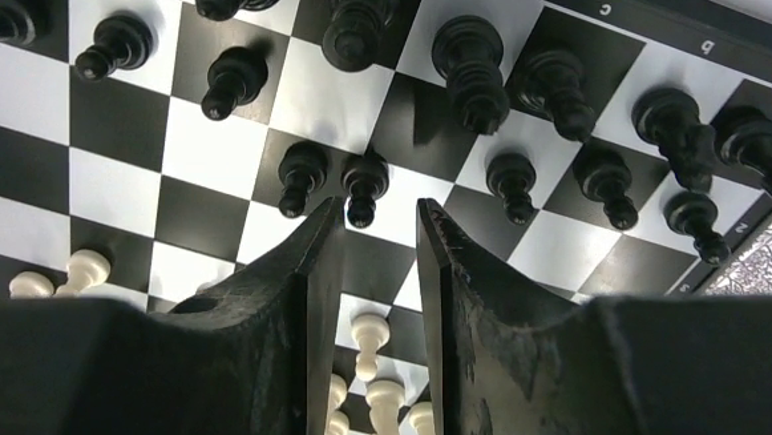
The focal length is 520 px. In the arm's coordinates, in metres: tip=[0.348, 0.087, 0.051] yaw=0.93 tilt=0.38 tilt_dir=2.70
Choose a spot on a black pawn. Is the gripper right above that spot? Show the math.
Black pawn: at (364, 188)
Going straight down, the gripper lands at: (381, 183)
Error right in the picture ≈ -0.005 m
Error up in the picture ≈ -0.002 m
Picture right, in the arm's axes = (cos(yaw), sin(yaw)) = (cos(0.93), sin(0.93)) = (0.598, 0.802)
Picture up, in the arm's axes = (-sin(yaw), cos(yaw)) = (-0.802, 0.598)
Move = error right × picture right + error up × picture up = -0.005 × (0.598, 0.802) + (-0.002) × (-0.802, 0.598) = (-0.001, -0.005) m
Target = tip + move = (0.348, 0.087) + (-0.001, -0.005) = (0.347, 0.082) m
Length of the move = √((-0.001)² + (-0.005)²) = 0.005 m
Lined up (within 0.02 m)? 0.005 < 0.02, so yes
